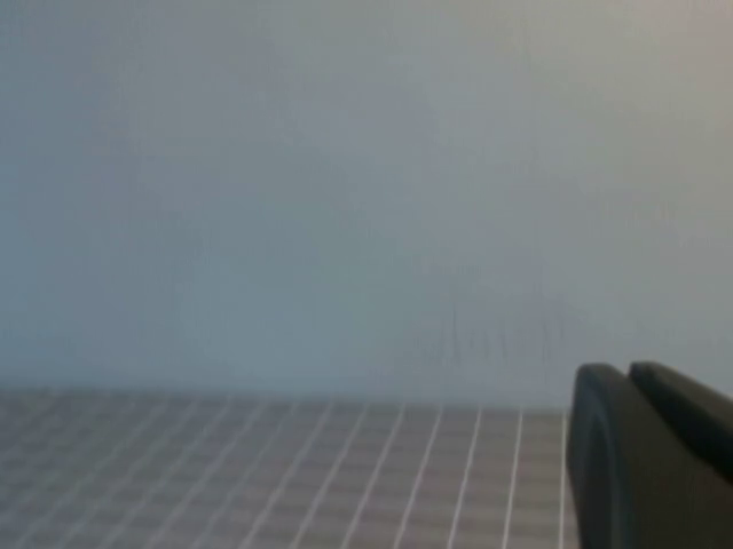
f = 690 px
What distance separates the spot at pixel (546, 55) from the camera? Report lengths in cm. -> 71.2 centimetres.
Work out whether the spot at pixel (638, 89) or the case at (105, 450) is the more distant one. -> No case visible.
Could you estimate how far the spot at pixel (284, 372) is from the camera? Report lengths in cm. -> 92.3 centimetres.
